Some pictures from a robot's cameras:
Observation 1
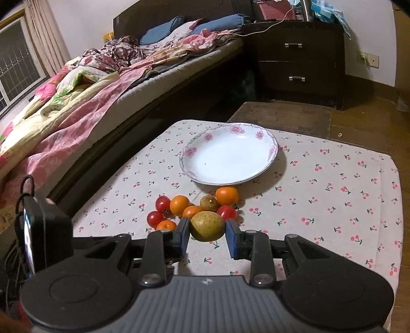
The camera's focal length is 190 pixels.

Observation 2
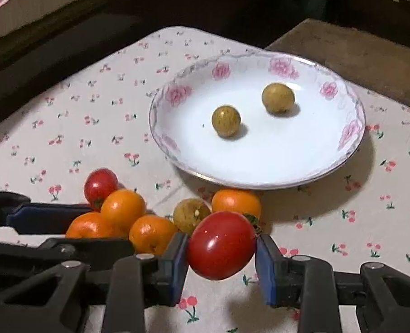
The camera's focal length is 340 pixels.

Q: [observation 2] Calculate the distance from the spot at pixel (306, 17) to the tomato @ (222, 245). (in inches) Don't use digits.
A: Thirty-nine inches.
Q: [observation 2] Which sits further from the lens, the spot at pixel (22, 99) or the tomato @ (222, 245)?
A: The spot at pixel (22, 99).
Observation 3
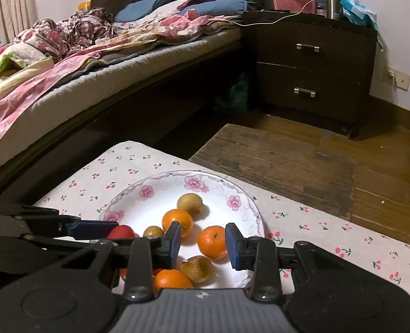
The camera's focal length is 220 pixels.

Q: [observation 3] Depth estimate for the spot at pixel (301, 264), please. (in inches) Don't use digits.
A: Three inches.
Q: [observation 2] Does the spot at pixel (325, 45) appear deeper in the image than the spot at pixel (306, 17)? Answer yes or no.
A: No.
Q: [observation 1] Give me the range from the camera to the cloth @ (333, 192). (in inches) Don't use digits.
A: Ten inches.
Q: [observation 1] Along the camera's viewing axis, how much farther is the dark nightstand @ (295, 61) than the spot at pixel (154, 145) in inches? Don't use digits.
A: Twelve inches.
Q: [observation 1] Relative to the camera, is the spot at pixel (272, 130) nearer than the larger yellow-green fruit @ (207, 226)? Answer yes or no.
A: No.
